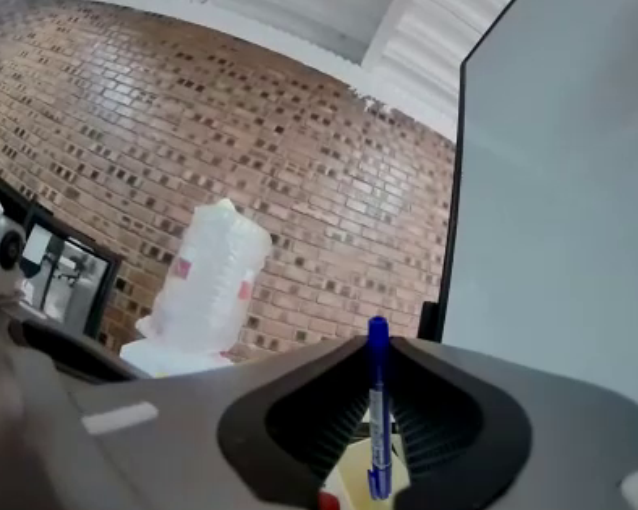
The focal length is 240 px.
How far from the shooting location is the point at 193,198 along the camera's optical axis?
1.077 metres

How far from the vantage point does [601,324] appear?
3.57 inches

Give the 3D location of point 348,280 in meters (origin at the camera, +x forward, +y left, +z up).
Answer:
(1.149, -0.136, -0.123)

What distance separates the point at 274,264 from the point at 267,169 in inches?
18.06

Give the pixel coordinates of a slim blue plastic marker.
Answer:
(376,418)

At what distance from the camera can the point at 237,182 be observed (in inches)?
44.41

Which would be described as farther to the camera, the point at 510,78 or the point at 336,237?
the point at 336,237

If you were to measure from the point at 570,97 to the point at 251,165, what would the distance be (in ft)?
3.962

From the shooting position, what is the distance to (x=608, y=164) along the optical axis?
93mm

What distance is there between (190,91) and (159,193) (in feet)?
1.968

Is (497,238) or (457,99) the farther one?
(457,99)

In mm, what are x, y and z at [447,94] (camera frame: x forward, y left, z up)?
(1541, -998, 1319)

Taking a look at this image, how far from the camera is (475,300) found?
0.232m

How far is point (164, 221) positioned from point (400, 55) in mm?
1848

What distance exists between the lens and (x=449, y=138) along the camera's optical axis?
1481 mm

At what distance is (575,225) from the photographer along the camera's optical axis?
123mm

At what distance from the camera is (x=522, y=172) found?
193 mm

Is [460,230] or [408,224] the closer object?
[460,230]
